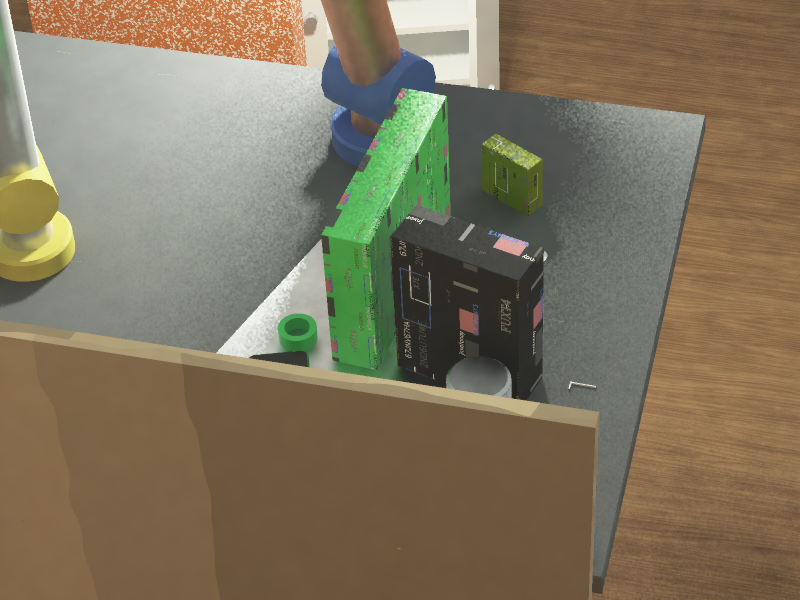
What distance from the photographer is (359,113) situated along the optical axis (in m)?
2.712

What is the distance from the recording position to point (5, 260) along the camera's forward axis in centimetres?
259.6

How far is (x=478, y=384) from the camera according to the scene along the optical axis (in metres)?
2.302

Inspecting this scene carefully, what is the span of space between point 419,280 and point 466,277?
0.228 ft

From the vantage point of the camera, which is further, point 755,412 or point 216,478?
point 755,412

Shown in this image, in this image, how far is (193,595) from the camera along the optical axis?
2157mm

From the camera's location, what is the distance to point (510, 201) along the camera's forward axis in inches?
105.38

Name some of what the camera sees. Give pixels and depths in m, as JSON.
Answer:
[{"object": "box", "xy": [375, 216], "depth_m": 2.366}]

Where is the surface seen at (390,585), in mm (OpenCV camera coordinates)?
(-10, 288, 2060)

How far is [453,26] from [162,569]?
2121 millimetres

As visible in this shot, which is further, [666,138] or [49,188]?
[666,138]

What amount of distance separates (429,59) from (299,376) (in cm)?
239.1

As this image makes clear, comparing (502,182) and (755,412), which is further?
(755,412)

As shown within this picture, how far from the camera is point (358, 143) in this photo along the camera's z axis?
8.972 feet

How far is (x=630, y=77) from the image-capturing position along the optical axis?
437.9 cm

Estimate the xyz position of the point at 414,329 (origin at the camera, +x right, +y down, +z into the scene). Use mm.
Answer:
(17, 35, 2419)

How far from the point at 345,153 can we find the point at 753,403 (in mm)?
1235

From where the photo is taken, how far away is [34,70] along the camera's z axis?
293.7 cm
